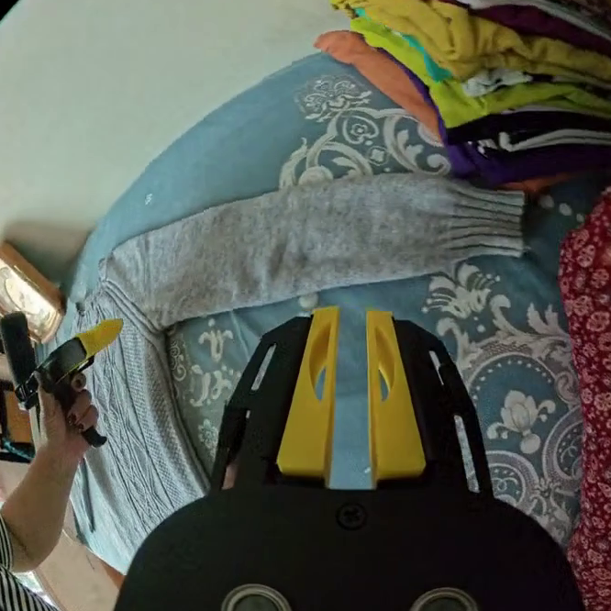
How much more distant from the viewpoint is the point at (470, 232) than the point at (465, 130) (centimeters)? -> 4.5 cm
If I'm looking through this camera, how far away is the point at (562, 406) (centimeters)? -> 15.4 cm
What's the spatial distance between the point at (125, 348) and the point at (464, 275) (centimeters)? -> 59.8 cm
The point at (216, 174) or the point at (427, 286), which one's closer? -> the point at (427, 286)
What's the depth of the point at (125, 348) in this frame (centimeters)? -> 46.5 cm
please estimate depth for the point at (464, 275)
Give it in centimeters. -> 22.9 cm
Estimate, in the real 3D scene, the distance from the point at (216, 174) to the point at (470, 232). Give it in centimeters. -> 43.0 cm
